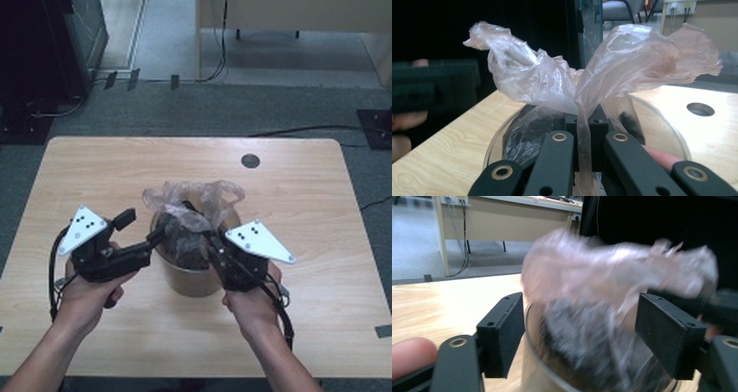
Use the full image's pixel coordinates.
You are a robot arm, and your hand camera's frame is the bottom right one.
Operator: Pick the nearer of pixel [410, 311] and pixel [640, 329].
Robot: pixel [640, 329]
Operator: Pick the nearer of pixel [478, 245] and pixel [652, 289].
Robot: pixel [652, 289]
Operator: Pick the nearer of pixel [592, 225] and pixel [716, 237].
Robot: pixel [716, 237]
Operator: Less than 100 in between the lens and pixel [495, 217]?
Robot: yes
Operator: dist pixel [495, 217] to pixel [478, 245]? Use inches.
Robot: 32.8 in
